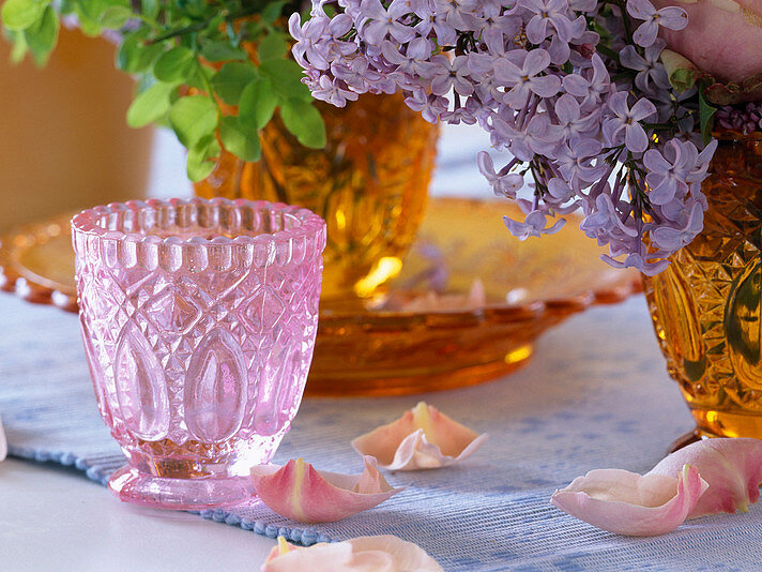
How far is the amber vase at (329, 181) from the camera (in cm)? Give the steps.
Endpoints: (266, 124), (411, 243)
Physical size ≈ 5.1 cm
Apparent size = √((411 − 266)² + (243 − 124)²) = 188 px
Focal length ≈ 3490 px
Depth = focal length × physical size / apparent size = 3490 × 5.1 / 188 = 94.7 cm
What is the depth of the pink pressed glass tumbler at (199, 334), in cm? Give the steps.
Endpoints: (199, 197), (199, 510)
Physical size ≈ 7.1 cm
Apparent size = 510 − 197 = 313 px
Depth = focal length × physical size / apparent size = 3490 × 7.1 / 313 = 79.2 cm
